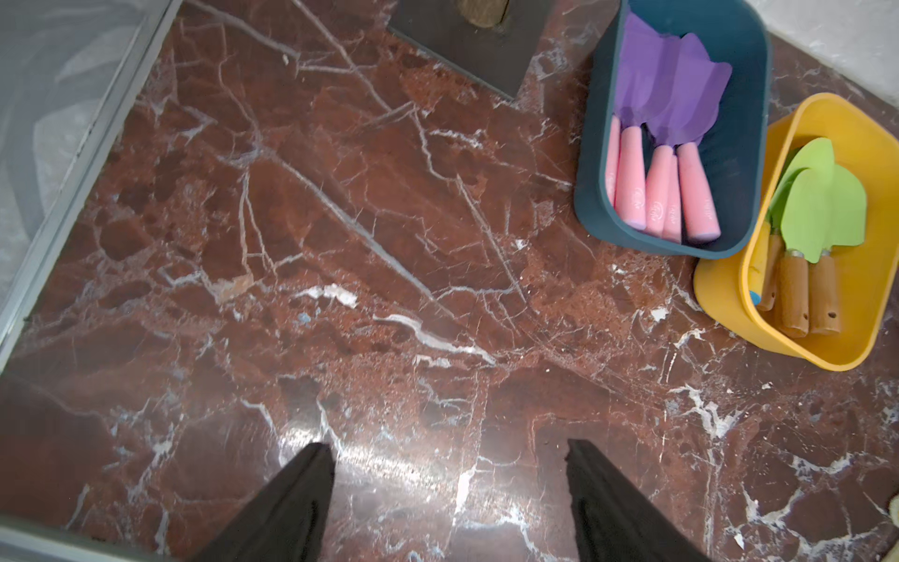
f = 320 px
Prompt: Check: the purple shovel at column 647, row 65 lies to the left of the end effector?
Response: Nope

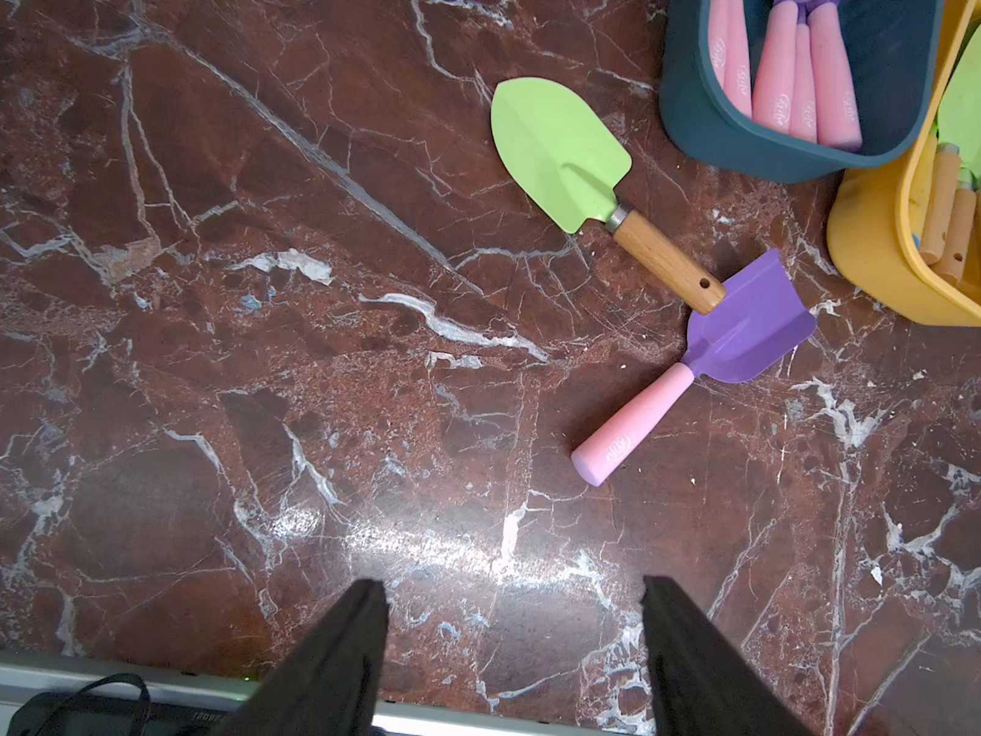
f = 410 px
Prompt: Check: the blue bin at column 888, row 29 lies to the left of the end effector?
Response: Nope

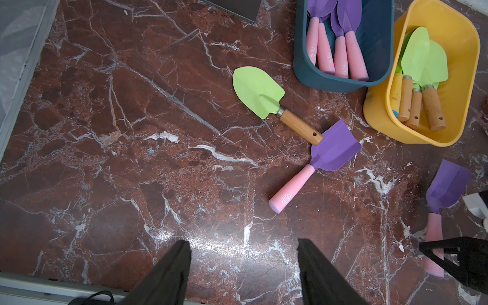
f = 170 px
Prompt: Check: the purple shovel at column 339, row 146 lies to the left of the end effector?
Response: Nope

